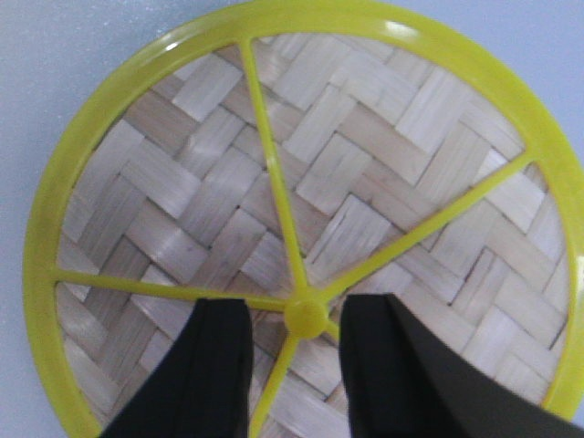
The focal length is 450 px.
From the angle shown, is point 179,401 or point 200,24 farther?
point 200,24

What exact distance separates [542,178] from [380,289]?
0.074m

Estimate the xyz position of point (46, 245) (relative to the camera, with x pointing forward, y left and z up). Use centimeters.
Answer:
(17.1, 9.1, -1.4)

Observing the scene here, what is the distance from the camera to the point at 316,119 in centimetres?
15.9

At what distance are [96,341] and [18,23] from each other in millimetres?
135

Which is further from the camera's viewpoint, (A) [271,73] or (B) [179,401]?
(A) [271,73]

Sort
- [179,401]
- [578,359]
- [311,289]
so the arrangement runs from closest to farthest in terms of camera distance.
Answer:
[179,401] < [311,289] < [578,359]

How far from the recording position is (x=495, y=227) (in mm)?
160

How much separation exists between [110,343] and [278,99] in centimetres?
10.8

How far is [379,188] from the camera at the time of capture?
15.5 cm

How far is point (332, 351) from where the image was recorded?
0.151m

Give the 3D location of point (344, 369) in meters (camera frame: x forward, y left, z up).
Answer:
(0.105, -0.013, -0.038)

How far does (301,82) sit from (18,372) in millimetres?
170

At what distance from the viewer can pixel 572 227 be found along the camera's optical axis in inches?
6.56

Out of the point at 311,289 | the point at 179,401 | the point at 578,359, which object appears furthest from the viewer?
the point at 578,359

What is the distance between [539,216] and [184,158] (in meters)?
0.130

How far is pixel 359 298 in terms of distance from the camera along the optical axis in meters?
0.111

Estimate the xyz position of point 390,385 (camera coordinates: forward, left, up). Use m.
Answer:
(0.084, -0.019, -0.033)

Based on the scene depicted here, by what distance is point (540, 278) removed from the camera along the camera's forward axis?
164mm

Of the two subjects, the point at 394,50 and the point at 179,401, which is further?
the point at 394,50

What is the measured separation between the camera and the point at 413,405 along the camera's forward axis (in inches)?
3.14

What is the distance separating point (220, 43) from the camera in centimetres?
16.6

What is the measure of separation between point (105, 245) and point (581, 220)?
17.5cm
